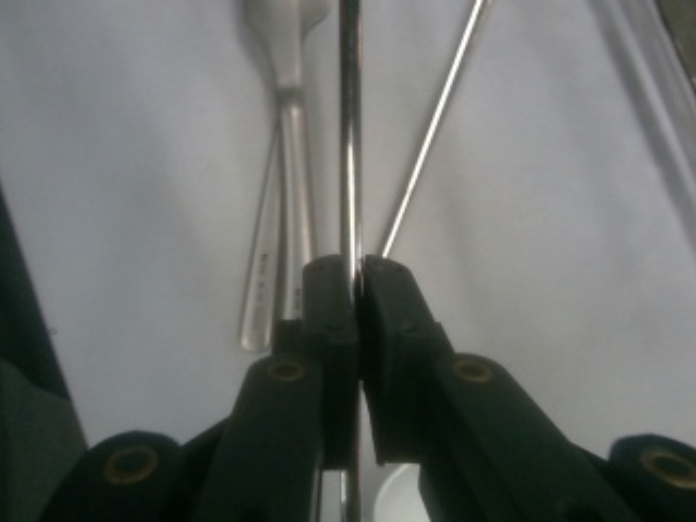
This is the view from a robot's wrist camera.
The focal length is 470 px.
the depth at the point at [603, 92] (cm)? Round it. Answer: approximately 20 centimetres
closer one? the point at [547, 179] / the point at [55, 460] Answer: the point at [547, 179]
Tell me the distance between the camera and the point at [44, 72]. Use cm. Round it. Answer: approximately 18 centimetres
